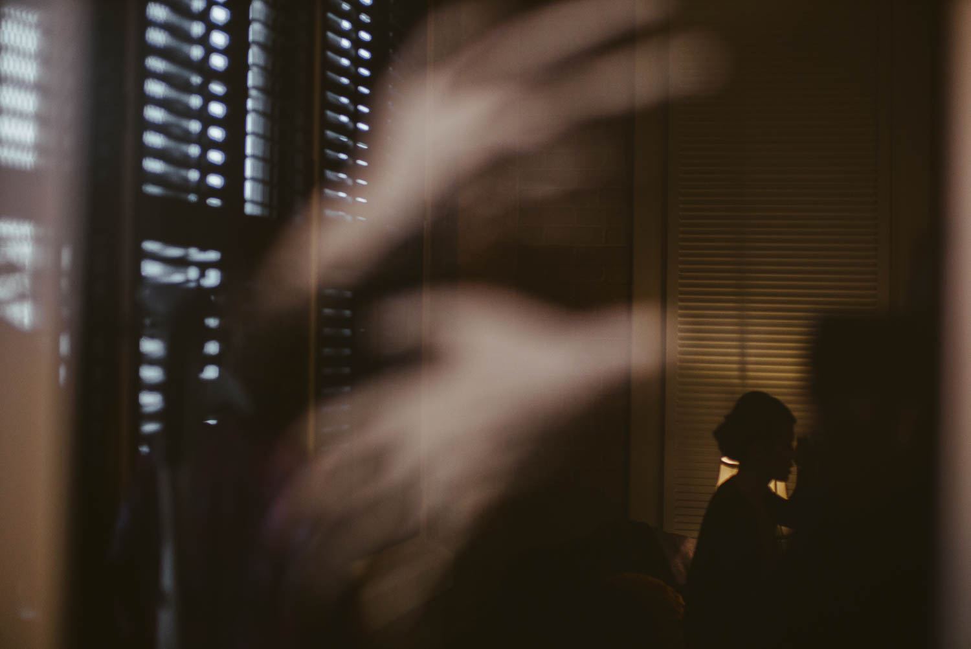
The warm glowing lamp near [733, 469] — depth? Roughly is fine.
The warm glowing lamp near [733, 469] sits about 2.3 m away.

